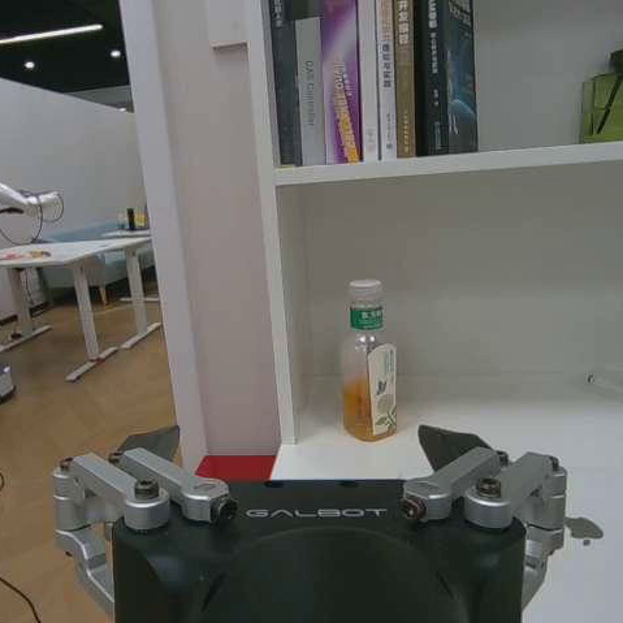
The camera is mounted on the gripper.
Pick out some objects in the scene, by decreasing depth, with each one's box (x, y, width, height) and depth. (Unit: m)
- grey sofa: [42, 222, 111, 82]; 5.073 m
- plastic bottle: [341, 280, 56, 161]; 0.608 m
- book: [294, 0, 32, 165]; 0.578 m

